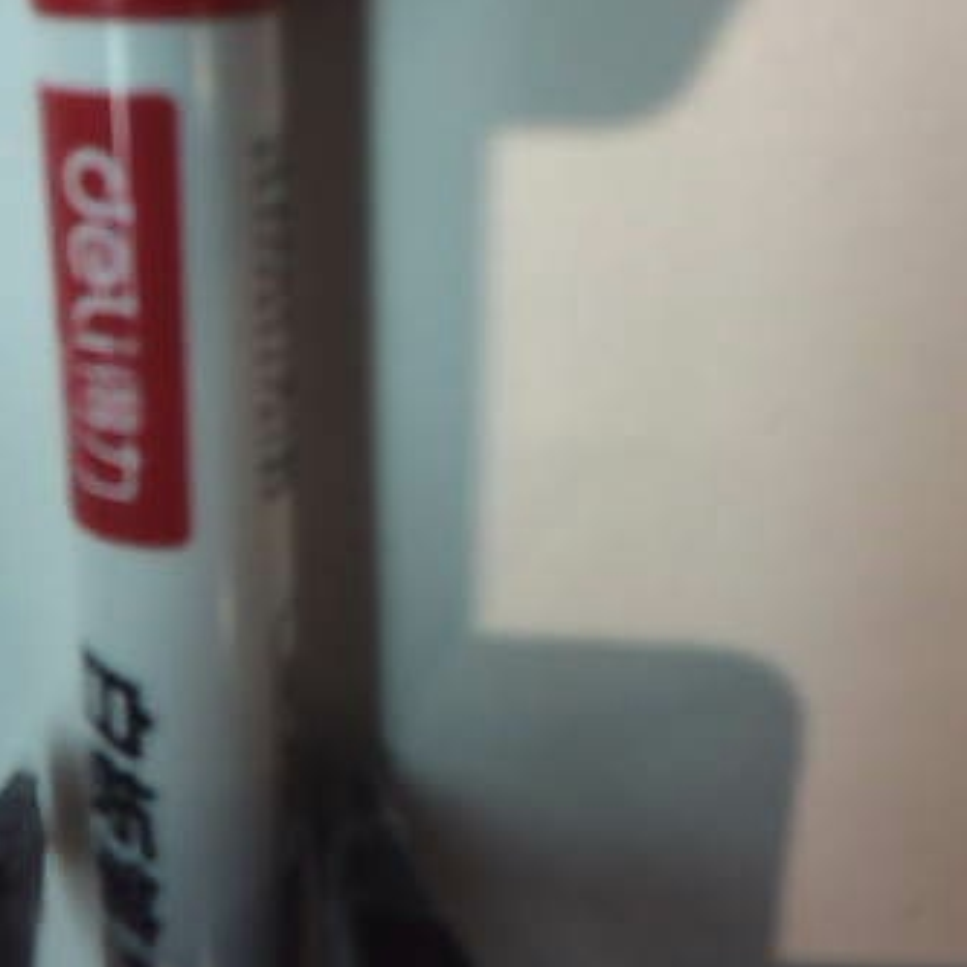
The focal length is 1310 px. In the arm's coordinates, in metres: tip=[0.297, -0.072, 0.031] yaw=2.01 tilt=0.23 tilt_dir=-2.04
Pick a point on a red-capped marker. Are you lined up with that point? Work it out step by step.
Red-capped marker: pixel (146, 297)
Going straight down, the gripper lands at: (194, 828)
Offset right in the image ≈ 0.000 m
Offset up in the image ≈ 0.044 m
Image right, in the arm's axes = (cos(yaw), sin(yaw)) = (cos(2.01), sin(2.01)) = (-0.425, 0.905)
Image up, in the arm's axes = (-sin(yaw), cos(yaw)) = (-0.905, -0.425)
Move = offset right × image right + offset up × image up = 0.000 × (-0.425, 0.905) + 0.044 × (-0.905, -0.425) = (-0.040, -0.019) m
New position = tip + move = (0.297, -0.072) + (-0.040, -0.019) = (0.257, -0.091) m
Length of the move = √((-0.040)² + (-0.019)²) = 0.044 m
Lined up (within 0.02 m)? 0.044 ≥ 0.02, so no
